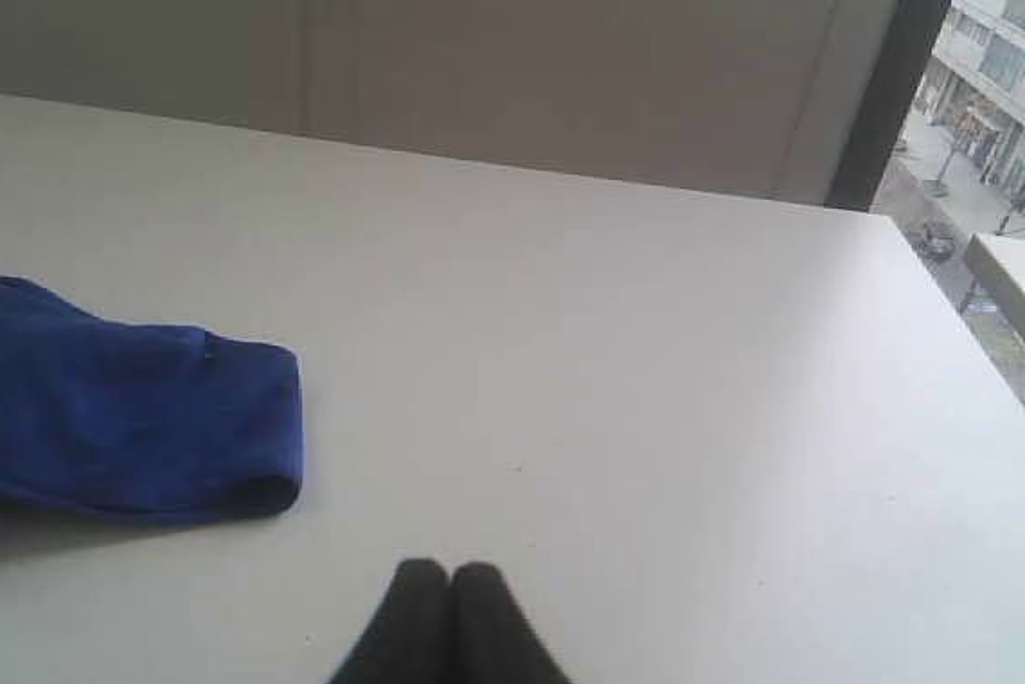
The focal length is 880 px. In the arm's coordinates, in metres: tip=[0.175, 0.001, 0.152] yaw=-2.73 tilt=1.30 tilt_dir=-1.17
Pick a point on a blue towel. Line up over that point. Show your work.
Blue towel: pixel (92, 423)
Spot straight below the gripper: below the image
Error right in the image ≈ -0.144 m
Error up in the image ≈ 0.230 m
Image right, in the arm's axes = (cos(yaw), sin(yaw)) = (cos(-2.73), sin(-2.73)) = (-0.916, -0.400)
Image up, in the arm's axes = (-sin(yaw), cos(yaw)) = (0.400, -0.916)
Move = error right × image right + error up × image up = -0.144 × (-0.916, -0.400) + 0.230 × (0.400, -0.916) = (0.224, -0.153) m
Target = tip + move = (0.175, 0.001) + (0.224, -0.153) = (0.399, -0.152) m
Length of the move = √(0.224² + (-0.153)²) = 0.271 m
Lined up before moving (within 0.02 m)? 0.271 ≥ 0.02, so no
